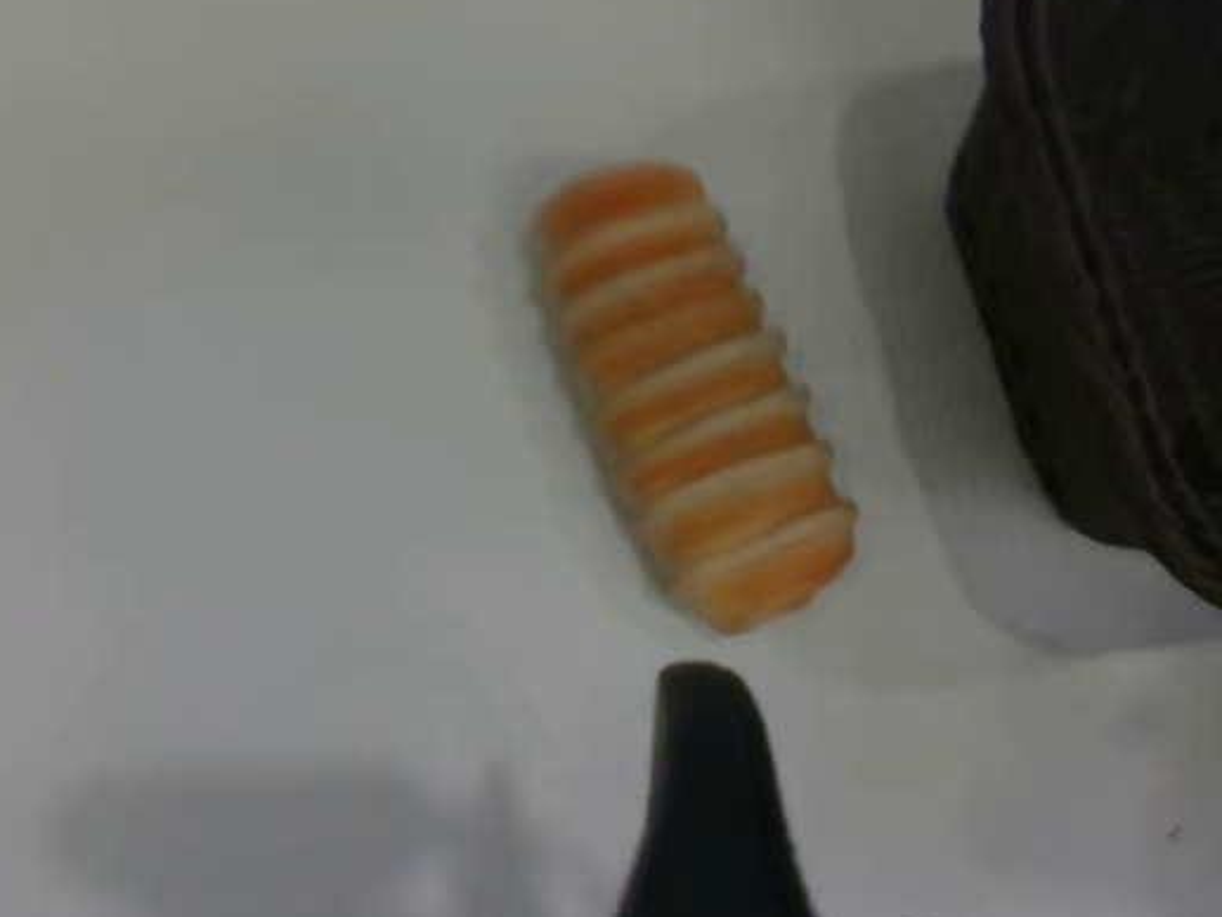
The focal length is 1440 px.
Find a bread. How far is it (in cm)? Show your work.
Location: (719, 462)
Edges: (593, 173), (786, 610)
Size in pixels = √((786 - 593)² + (610 - 173)²) = 478 px
Actual size ≈ 14.6 cm
Distance = focal length × actual size / size in pixels = 1440 × 14.6 / 478 = 44.0 cm
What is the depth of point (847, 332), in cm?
48.1
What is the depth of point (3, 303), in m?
0.45
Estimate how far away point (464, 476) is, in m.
0.45
